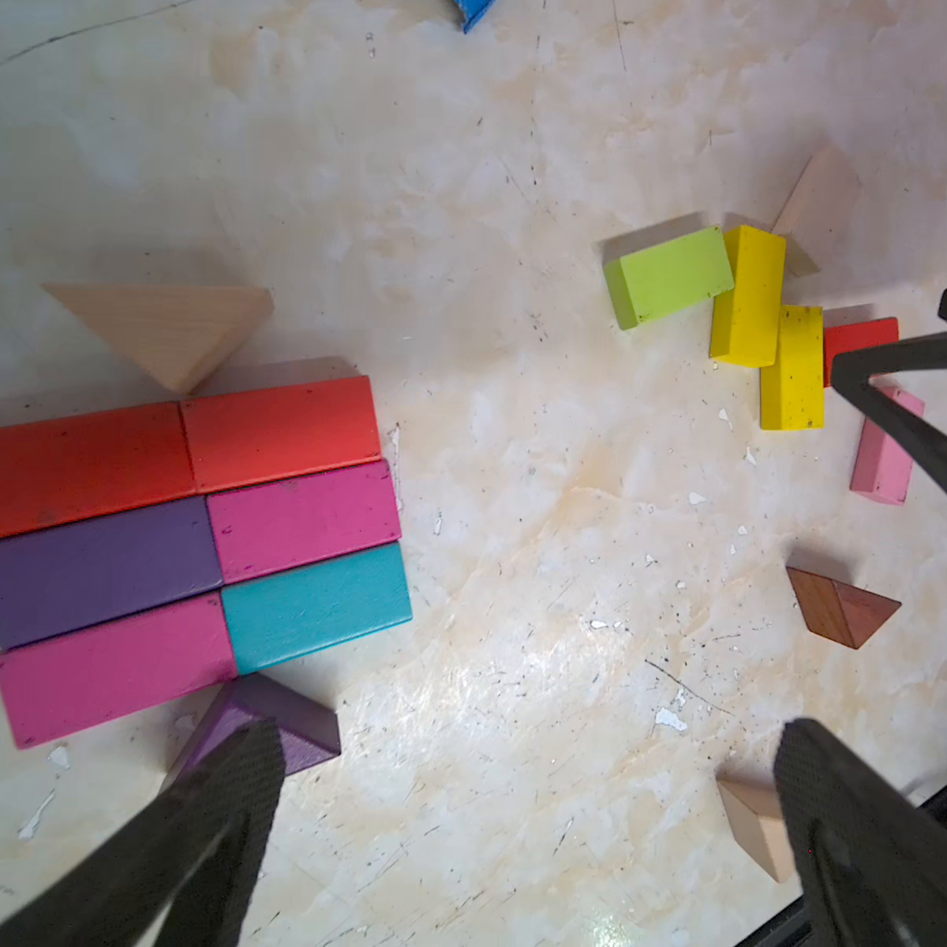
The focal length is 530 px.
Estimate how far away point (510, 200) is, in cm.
22.4
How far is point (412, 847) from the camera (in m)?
0.22
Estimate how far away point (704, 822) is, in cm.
27.8
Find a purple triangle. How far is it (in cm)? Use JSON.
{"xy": [298, 722], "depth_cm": 17.8}
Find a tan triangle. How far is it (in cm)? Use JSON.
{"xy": [170, 328], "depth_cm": 15.3}
